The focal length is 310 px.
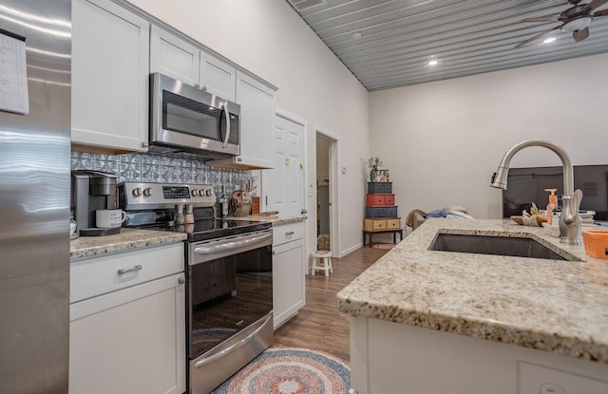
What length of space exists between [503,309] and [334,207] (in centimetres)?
470

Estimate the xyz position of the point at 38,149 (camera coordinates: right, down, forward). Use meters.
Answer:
(-0.87, -0.16, 1.01)

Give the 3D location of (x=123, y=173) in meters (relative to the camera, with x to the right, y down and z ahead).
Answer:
(-1.13, -0.15, 1.93)

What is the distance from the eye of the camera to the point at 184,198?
7.18 feet

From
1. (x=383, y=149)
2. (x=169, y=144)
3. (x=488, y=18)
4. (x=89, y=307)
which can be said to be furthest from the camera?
(x=383, y=149)

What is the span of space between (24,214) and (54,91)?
43 centimetres

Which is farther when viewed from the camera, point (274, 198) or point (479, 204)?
point (479, 204)

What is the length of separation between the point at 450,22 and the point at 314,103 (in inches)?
84.3

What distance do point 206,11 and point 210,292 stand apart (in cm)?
233

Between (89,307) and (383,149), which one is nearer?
(89,307)

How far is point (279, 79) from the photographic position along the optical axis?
12.0ft

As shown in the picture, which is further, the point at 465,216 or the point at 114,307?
the point at 465,216

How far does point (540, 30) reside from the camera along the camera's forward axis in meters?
4.49

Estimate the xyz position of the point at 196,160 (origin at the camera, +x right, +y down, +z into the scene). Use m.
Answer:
(-0.87, -0.29, 2.48)

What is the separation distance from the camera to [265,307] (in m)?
2.19

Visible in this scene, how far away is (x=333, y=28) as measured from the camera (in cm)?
440

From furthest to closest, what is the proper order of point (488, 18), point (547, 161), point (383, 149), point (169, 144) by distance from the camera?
point (383, 149)
point (547, 161)
point (488, 18)
point (169, 144)

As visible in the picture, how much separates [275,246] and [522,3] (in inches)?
168

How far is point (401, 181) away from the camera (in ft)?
22.2

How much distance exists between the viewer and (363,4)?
3.82m

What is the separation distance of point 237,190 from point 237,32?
5.01 feet

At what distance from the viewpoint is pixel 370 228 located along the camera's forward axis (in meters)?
6.20

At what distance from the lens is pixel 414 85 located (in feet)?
21.7
